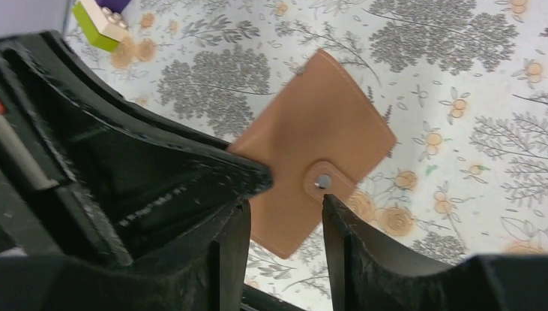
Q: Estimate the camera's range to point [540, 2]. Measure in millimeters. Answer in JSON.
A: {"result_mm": 256}
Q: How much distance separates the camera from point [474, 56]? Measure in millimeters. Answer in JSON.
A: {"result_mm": 274}
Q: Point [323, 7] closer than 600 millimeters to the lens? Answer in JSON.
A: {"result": true}
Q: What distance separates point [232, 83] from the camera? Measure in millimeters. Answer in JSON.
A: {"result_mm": 372}
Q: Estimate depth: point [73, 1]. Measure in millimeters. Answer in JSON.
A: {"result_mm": 491}
